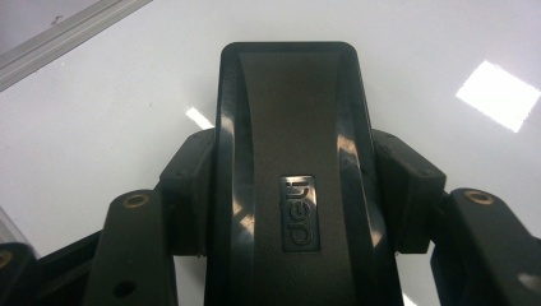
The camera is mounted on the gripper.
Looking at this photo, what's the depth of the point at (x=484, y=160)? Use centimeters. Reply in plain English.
The depth of the point at (x=484, y=160) is 12.6 centimeters.

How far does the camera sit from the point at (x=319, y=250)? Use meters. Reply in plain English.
Relative to the camera, the point at (x=319, y=250) sits at a depth of 0.074 meters.

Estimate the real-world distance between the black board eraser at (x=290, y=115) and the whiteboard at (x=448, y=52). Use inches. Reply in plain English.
Measured in 3D, the distance from the black board eraser at (x=290, y=115) to the whiteboard at (x=448, y=52) is 4.8 inches.

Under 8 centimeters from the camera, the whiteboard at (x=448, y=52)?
Nope

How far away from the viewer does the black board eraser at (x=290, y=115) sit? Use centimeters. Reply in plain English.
Seen from the camera, the black board eraser at (x=290, y=115) lies at a depth of 8.9 centimeters.

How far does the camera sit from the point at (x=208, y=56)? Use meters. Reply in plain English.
The camera sees the point at (x=208, y=56) at a depth of 0.143 meters.

